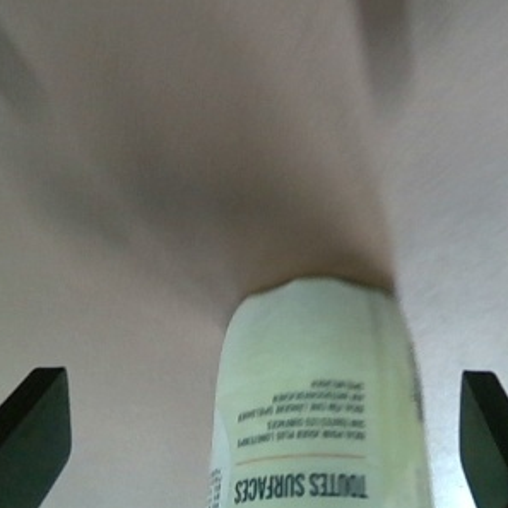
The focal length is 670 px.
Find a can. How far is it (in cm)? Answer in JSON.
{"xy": [318, 426], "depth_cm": 19.5}
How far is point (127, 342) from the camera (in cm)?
27.8
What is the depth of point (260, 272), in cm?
23.4
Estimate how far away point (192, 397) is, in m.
0.321
